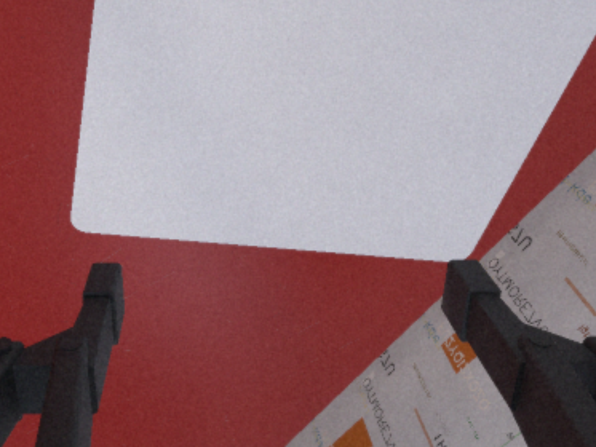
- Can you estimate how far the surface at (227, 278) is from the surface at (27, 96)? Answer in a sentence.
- They're about 22.7cm apart.
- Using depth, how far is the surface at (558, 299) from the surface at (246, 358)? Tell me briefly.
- ~40.7cm
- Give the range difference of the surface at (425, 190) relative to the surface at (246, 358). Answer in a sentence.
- My estimate is -8.3cm.
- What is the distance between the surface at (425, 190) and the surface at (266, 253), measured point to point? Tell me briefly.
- Close to 13.6cm.
